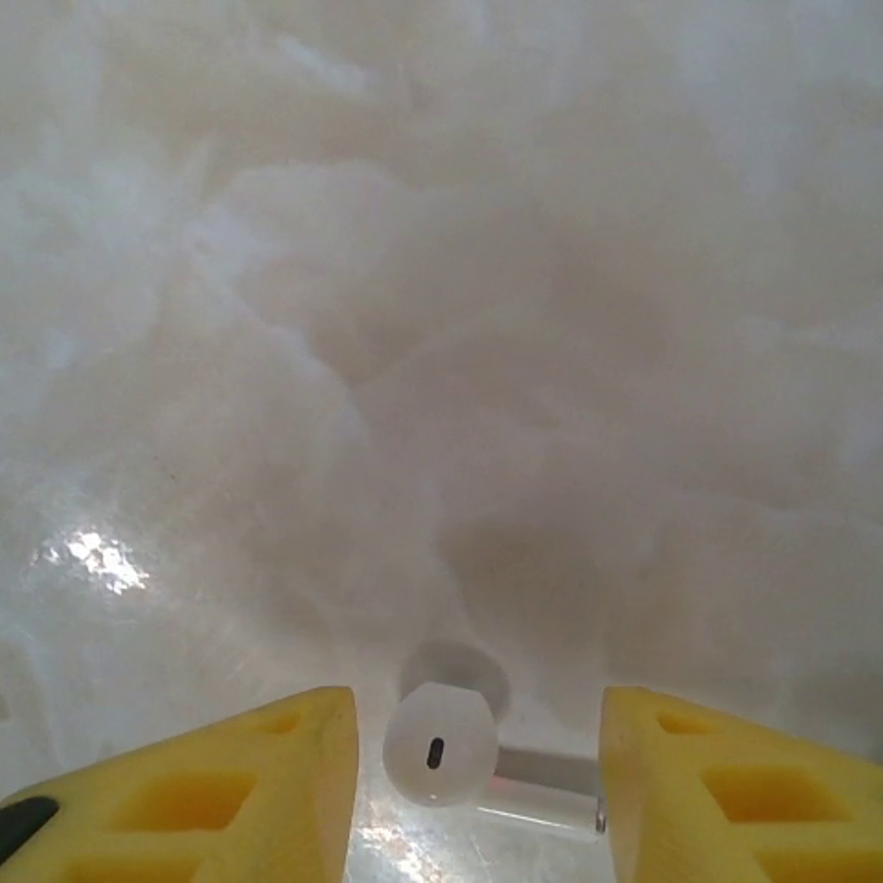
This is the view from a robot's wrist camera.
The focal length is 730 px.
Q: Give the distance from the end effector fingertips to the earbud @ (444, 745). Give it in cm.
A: ~0.7 cm
